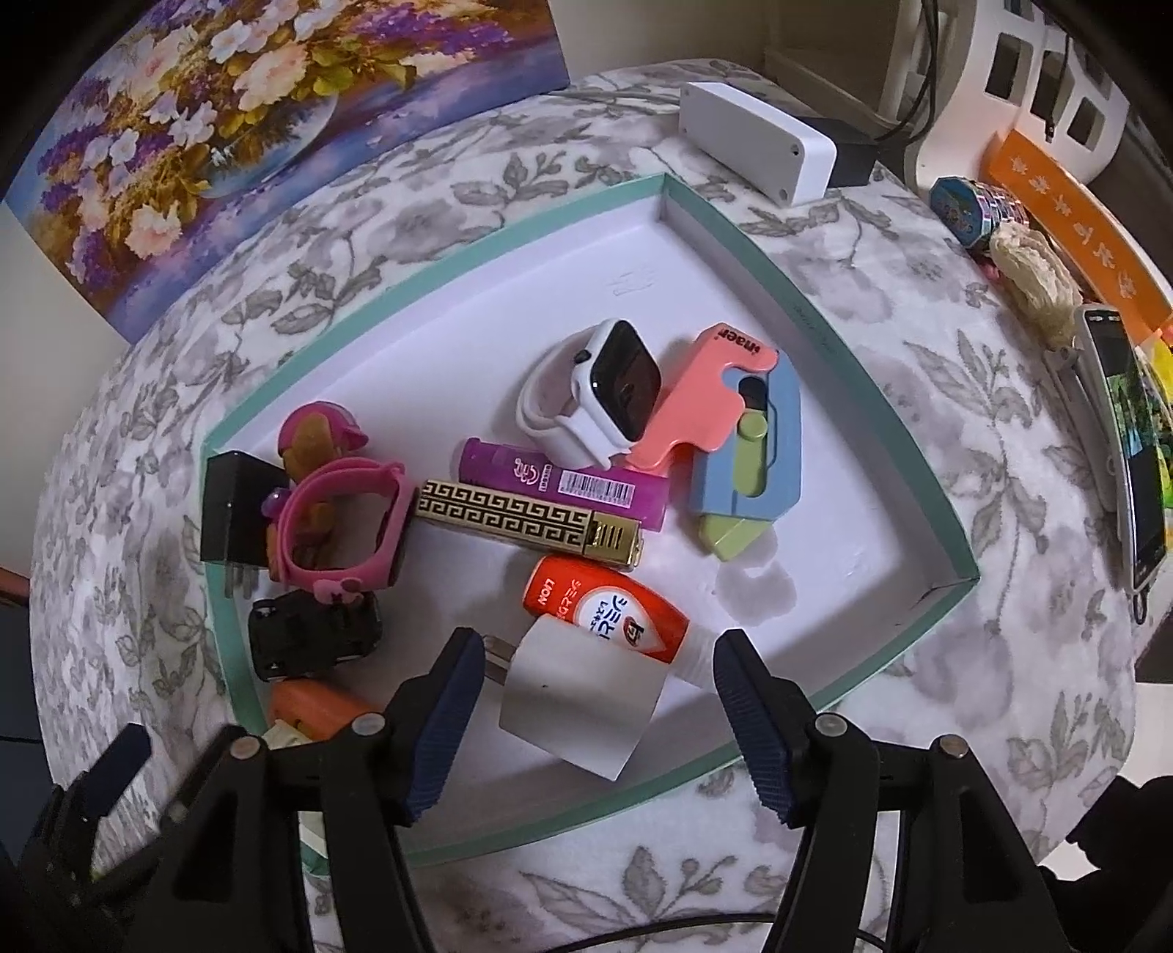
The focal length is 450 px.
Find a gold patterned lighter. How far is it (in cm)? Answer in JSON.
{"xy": [528, 521], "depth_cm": 14.6}
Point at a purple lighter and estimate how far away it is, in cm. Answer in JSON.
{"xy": [565, 481], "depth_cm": 15.7}
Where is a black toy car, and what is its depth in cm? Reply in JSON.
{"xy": [316, 631], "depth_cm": 14.4}
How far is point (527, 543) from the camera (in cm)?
14.8
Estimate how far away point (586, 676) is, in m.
0.115
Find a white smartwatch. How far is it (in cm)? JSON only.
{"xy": [609, 396], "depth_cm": 13.1}
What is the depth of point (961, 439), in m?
0.153
